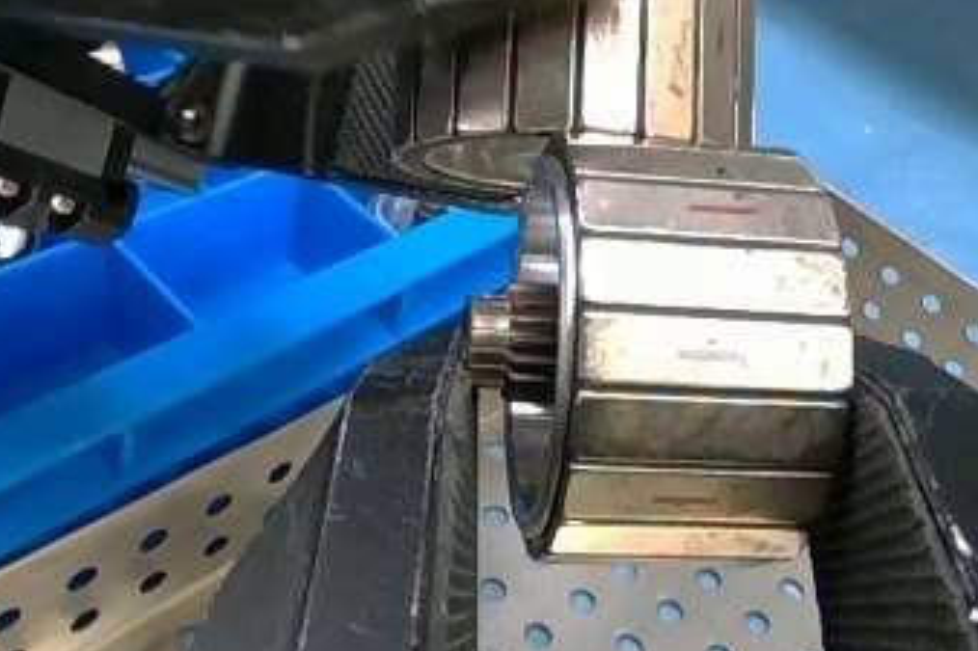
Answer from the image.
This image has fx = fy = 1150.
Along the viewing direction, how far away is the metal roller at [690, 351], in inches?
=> 3.2 inches.
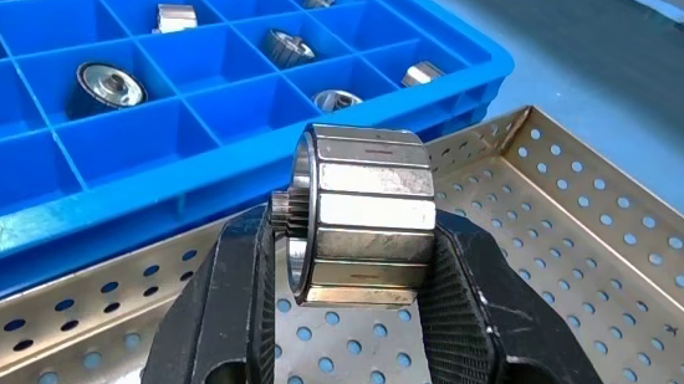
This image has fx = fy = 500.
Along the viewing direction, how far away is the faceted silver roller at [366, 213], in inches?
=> 3.4 inches.
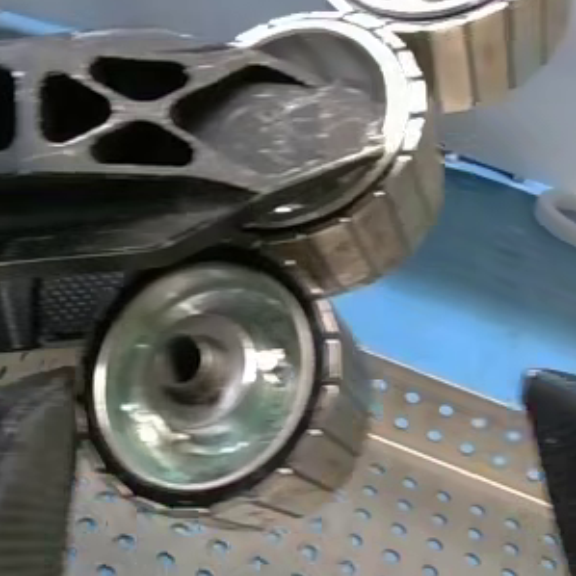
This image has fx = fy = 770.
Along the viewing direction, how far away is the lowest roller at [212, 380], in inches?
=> 4.0 inches.
